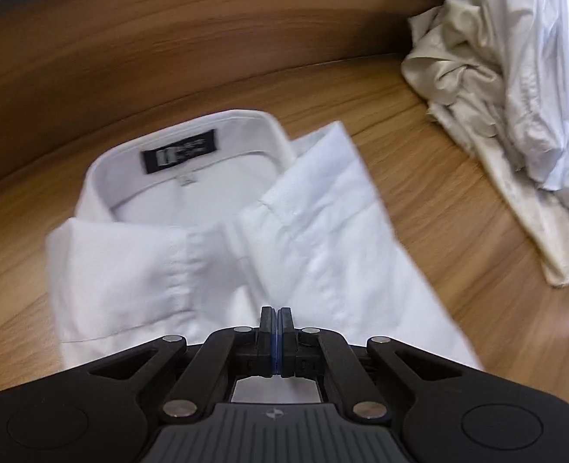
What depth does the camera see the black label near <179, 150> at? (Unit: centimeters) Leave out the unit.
21.4
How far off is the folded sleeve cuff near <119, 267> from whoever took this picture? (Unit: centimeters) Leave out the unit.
13.5
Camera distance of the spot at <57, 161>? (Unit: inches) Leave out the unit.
7.9
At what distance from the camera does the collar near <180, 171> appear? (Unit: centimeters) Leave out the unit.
22.2
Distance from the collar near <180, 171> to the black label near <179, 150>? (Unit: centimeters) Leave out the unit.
1.6
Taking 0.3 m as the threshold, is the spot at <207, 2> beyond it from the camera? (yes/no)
no
